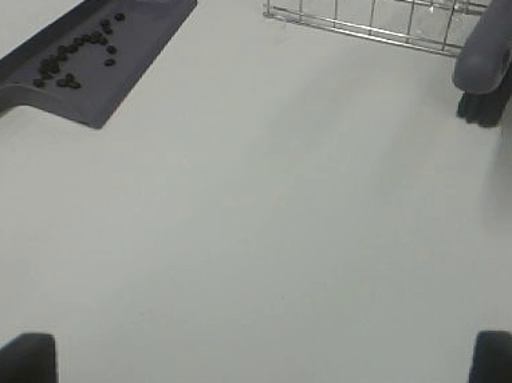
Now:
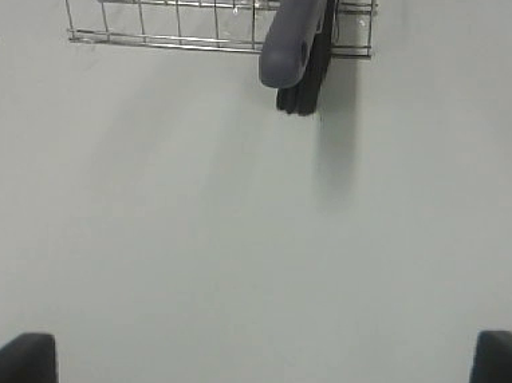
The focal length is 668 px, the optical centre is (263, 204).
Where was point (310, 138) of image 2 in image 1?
[487, 150]
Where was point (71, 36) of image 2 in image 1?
[266, 12]
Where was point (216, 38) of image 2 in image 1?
[407, 34]
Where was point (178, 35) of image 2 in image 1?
[369, 25]
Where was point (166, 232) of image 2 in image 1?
[323, 215]
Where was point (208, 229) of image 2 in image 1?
[364, 221]
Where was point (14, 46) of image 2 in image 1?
[213, 13]
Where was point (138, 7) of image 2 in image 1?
out of view
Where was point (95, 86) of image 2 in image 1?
[281, 62]
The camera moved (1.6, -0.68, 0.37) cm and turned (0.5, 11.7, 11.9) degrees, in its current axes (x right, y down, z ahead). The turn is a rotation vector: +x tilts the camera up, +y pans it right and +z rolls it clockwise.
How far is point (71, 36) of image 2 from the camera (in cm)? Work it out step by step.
In image 1: (266, 12)
Lens distortion: small
Corrected for the turn = (266, 12) rotated by (-0.5, -11.7, -11.9) degrees = (88, 31)
Parallax in x = 88 − 71 = 17 px
Pixels from centre = 88 − 263 = -175 px
Depth = (focal length × move right − pixels from centre × move ahead) / parallax = (668 × 1.6 − (-175) × 0.37) / 17 = (1068.8 − (-64.75)) / 17 = 1133.55 / 17 = 66.7 cm
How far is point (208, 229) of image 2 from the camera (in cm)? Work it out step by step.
In image 1: (364, 221)
Lens distortion: small
Corrected for the turn = (364, 221) rotated by (-0.5, -11.7, -11.9) degrees = (230, 220)
Parallax in x = 230 − 208 = 22 px
Pixels from centre = 230 − 263 = -33 px
Depth = (focal length × move right − pixels from centre × move ahead) / parallax = (668 × 1.6 − (-33) × 0.37) / 22 = (1068.8 − (-12.21)) / 22 = 1081.01 / 22 = 49.1 cm
